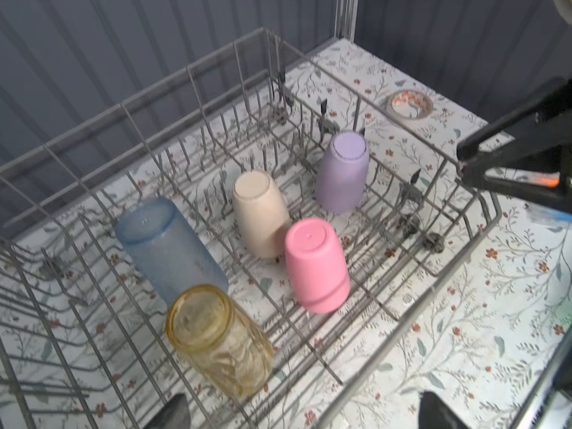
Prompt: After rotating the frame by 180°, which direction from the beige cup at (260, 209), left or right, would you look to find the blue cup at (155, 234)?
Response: right

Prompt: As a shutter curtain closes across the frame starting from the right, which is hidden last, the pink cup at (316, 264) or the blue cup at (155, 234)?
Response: the blue cup

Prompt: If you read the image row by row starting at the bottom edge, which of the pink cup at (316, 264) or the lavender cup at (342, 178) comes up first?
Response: the pink cup

